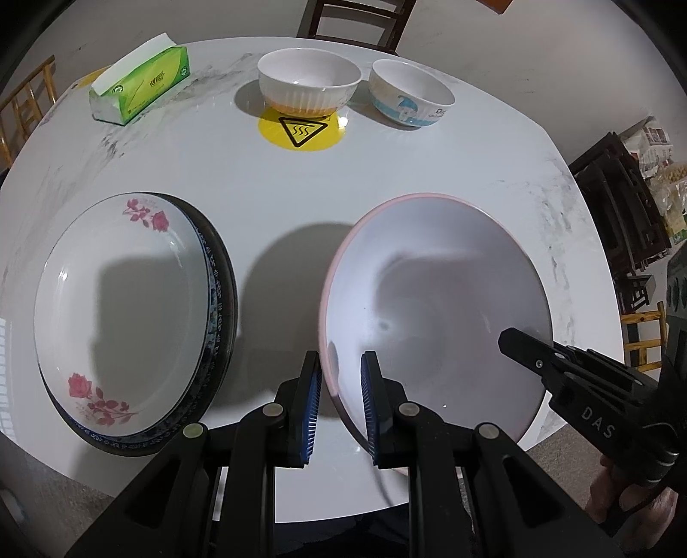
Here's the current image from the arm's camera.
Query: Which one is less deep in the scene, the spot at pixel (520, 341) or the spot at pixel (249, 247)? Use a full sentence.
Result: From the camera's viewpoint, the closer of the spot at pixel (520, 341) and the spot at pixel (249, 247) is the spot at pixel (520, 341).
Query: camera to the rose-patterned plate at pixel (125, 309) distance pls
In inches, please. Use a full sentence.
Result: The camera is separated from the rose-patterned plate at pixel (125, 309) by 5.9in.
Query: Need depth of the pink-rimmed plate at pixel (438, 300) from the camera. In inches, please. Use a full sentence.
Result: The distance from the camera to the pink-rimmed plate at pixel (438, 300) is 7.4in.
